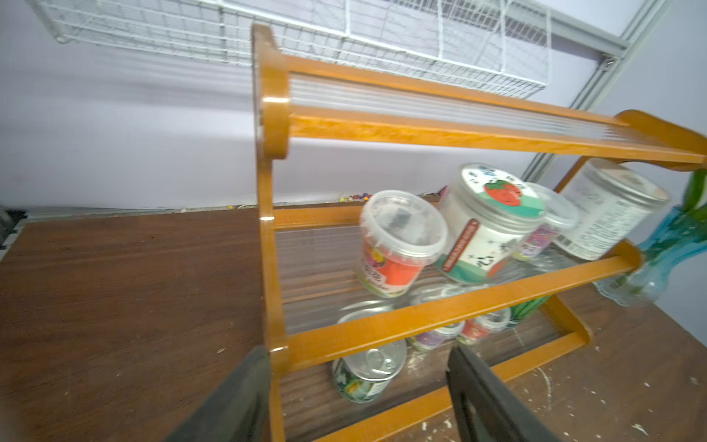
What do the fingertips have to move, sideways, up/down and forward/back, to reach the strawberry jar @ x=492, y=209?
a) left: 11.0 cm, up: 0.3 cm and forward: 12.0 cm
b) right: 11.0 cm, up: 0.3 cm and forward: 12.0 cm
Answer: b
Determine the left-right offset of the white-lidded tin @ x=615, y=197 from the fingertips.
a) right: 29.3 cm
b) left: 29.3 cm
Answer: a
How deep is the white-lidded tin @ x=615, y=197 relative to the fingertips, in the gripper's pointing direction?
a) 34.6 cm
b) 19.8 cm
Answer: b
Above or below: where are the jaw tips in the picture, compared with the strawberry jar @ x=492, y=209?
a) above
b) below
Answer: b
